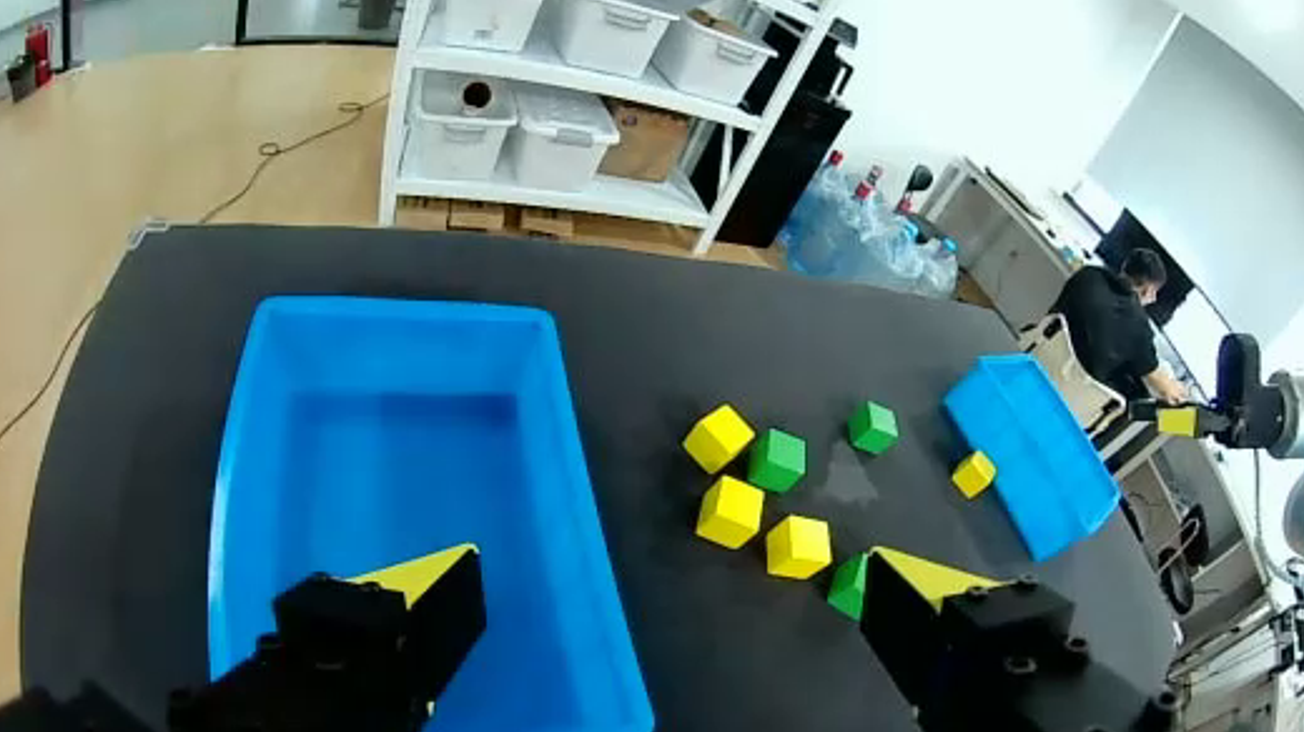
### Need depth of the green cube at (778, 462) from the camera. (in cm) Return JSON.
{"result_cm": 34.6}

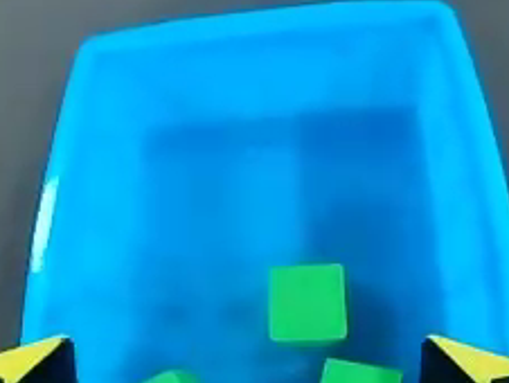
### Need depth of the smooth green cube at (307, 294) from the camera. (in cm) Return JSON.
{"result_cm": 17.8}

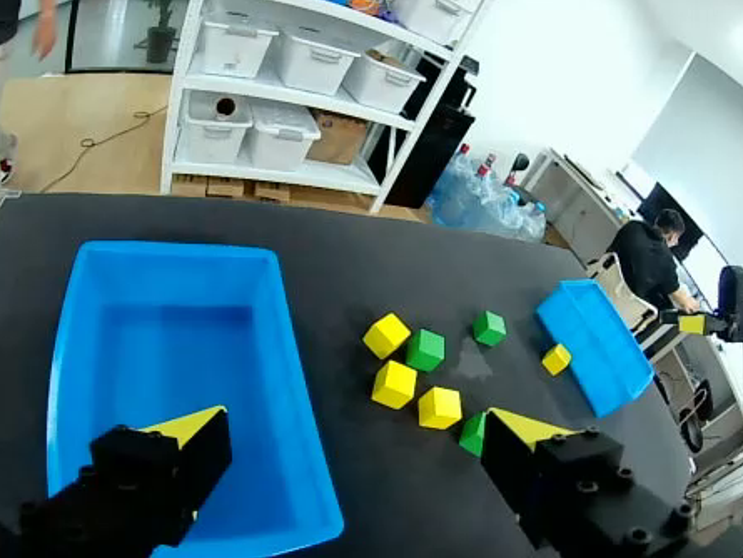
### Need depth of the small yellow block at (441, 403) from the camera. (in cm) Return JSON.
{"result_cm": 30.9}

